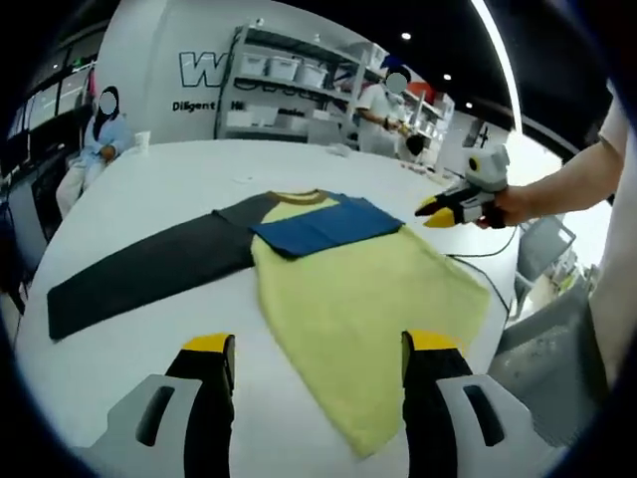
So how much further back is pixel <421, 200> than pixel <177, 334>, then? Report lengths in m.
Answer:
0.566
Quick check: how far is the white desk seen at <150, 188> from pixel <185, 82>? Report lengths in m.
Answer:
2.324
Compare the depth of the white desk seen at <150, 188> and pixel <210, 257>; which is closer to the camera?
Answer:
pixel <210, 257>
